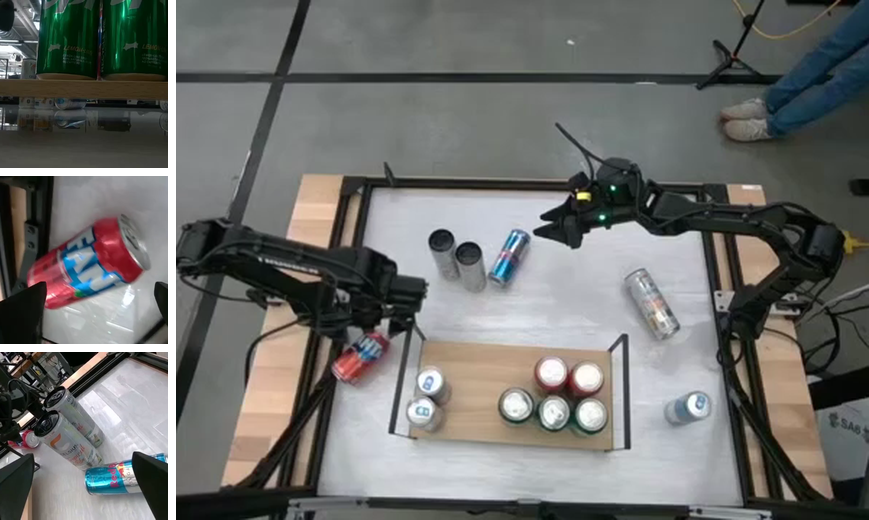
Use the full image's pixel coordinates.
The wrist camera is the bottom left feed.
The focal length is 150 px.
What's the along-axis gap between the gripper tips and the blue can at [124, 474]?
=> 10 centimeters
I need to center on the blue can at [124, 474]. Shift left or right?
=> right
